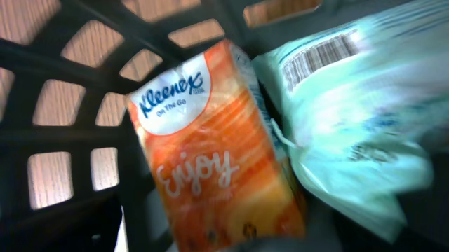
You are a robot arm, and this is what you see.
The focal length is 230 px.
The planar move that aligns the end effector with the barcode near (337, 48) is 1.4 in to the right and 2.5 in up.
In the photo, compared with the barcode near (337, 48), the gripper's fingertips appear lower.
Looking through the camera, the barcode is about 2.8 in away.
